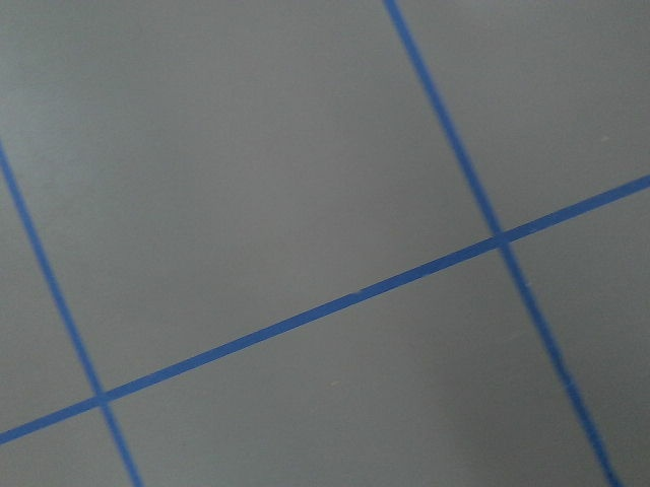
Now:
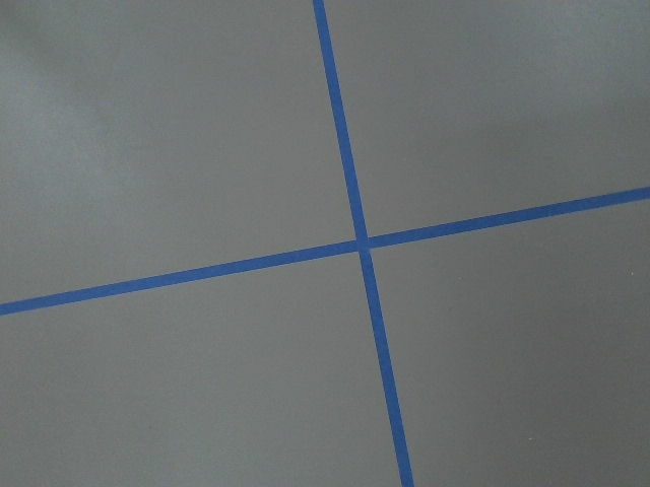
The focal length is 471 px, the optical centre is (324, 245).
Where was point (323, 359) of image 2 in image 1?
[192, 466]
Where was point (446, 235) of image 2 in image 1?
[269, 334]
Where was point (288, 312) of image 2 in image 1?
[152, 433]
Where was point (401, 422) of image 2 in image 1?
out of view
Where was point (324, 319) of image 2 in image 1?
[183, 432]
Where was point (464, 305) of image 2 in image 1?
[300, 392]
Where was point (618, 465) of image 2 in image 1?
out of view
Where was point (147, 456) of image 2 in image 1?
out of view
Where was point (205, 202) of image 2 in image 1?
[54, 353]
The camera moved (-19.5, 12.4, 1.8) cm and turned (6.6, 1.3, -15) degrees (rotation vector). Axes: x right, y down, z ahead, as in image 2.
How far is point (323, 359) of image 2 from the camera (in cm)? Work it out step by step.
In image 1: (192, 466)
Lens distortion: small
Corrected for the turn = (192, 466) rotated by (-6.6, -1.3, 15) degrees = (108, 491)
Parallax in x = 108 - 323 = -215 px
Pixels from centre = 108 - 324 = -216 px
Depth = (focal length * move right - pixels from centre * move ahead) / parallax = (471 * (-19.5) - (-216) * 1.8) / (-215) = (-9184.5 - (-388.8)) / (-215) = -8795.7 / (-215) = 40.9 cm
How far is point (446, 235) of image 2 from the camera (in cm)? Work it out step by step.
In image 1: (269, 334)
Lens distortion: small
Corrected for the turn = (269, 334) rotated by (-6.6, -1.3, 15) degrees = (228, 372)
Parallax in x = 228 - 446 = -218 px
Pixels from centre = 228 - 324 = -96 px
Depth = (focal length * move right - pixels from centre * move ahead) / parallax = (471 * (-19.5) - (-96) * 1.8) / (-218) = (-9184.5 - (-172.8)) / (-218) = -9011.7 / (-218) = 41.3 cm
